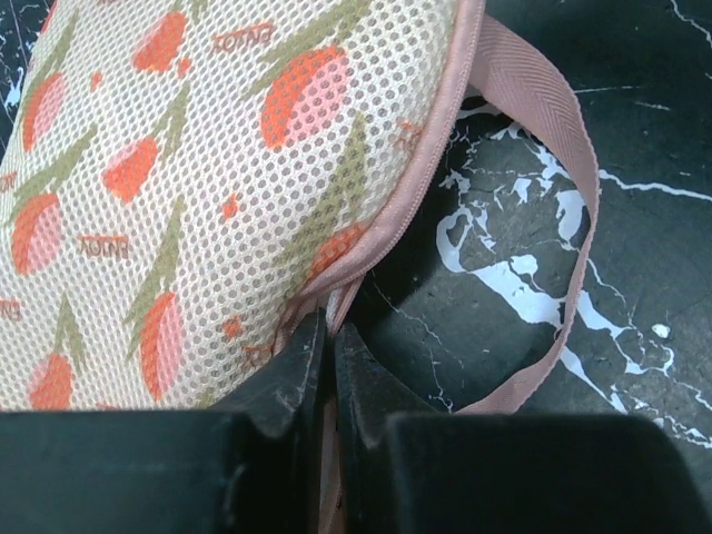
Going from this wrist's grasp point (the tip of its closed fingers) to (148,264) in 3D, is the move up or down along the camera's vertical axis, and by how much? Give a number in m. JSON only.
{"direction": "up", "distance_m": 0.021}

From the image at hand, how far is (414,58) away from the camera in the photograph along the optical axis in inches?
4.73

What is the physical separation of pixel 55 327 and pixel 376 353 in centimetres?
10.8

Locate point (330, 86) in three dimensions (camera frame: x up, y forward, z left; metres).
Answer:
(0.046, 0.123, 0.006)

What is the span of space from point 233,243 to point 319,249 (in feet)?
0.075

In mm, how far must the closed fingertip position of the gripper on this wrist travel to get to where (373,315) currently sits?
26

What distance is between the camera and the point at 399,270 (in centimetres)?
17.0

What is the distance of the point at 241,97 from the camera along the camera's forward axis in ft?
0.435

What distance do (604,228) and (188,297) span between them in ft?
0.418

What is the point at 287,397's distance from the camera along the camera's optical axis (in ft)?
0.279

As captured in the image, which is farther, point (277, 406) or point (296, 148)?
point (296, 148)

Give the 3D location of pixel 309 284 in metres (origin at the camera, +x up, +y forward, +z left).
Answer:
(-0.005, 0.126, 0.012)

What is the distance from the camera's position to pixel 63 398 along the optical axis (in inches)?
5.97

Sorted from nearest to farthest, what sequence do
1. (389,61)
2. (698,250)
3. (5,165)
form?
(389,61) < (698,250) < (5,165)

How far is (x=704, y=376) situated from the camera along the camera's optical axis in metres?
0.141

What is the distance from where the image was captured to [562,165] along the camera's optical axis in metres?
0.159

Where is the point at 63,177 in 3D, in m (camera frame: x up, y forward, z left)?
(0.029, 0.153, 0.096)

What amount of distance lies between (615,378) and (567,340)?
0.056 feet

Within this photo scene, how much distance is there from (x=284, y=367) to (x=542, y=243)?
0.324 feet

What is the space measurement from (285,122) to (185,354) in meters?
0.067

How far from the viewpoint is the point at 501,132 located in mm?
166

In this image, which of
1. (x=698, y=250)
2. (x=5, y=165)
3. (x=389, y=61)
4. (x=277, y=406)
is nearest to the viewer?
(x=277, y=406)

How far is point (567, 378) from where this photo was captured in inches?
5.95

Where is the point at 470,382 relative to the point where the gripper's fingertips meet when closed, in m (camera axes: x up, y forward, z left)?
(-0.018, 0.010, -0.045)

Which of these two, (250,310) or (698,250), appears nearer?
(250,310)

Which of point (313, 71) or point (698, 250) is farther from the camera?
point (698, 250)

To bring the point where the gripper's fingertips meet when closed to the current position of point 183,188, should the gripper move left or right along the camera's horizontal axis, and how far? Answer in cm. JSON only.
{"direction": "left", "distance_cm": 4.1}
